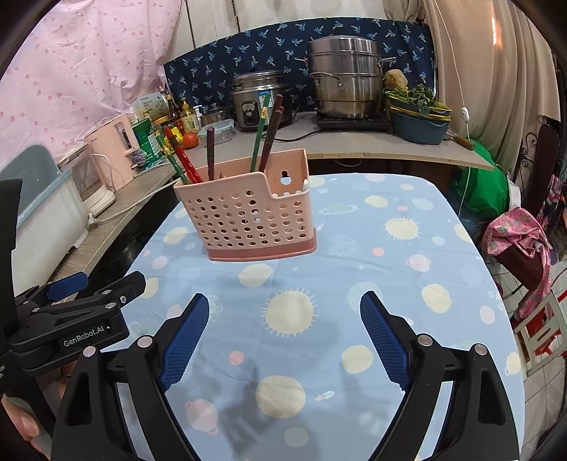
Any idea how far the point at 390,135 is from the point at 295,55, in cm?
63.2
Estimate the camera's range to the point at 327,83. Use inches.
24.0
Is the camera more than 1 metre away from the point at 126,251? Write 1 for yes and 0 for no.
0
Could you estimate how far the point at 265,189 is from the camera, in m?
0.269
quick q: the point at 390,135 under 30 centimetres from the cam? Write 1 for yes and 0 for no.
0
